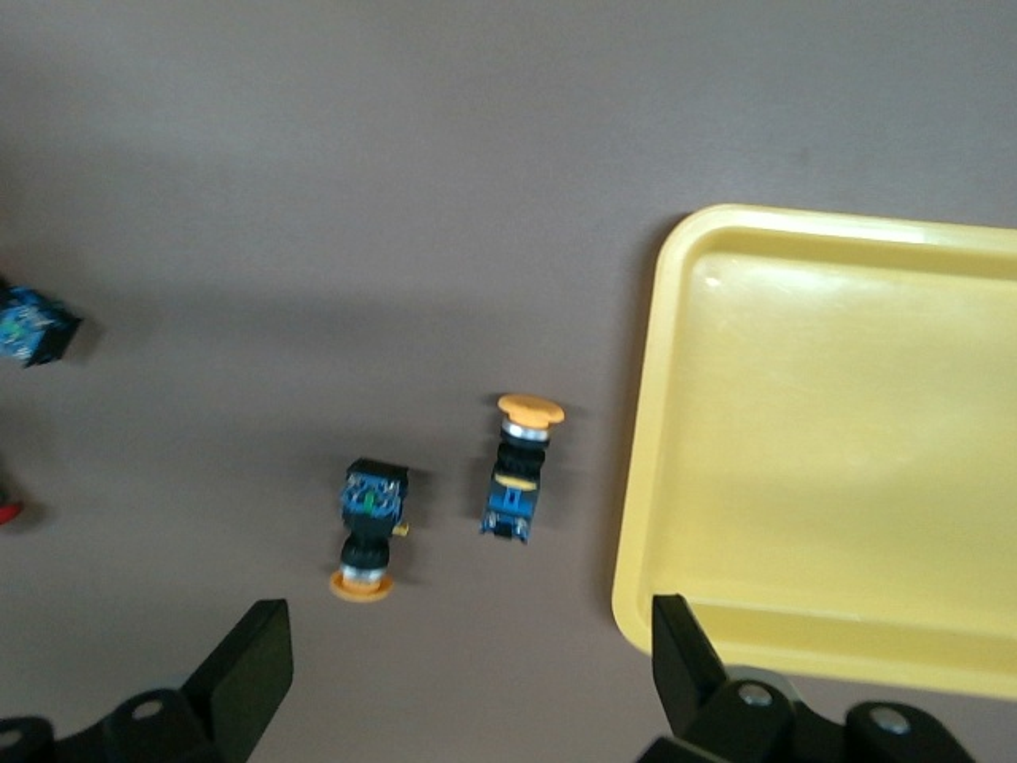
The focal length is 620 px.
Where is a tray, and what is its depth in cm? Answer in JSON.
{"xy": [828, 444], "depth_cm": 36.6}
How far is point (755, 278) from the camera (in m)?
0.351
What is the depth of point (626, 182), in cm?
34.7
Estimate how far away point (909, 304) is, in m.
0.349
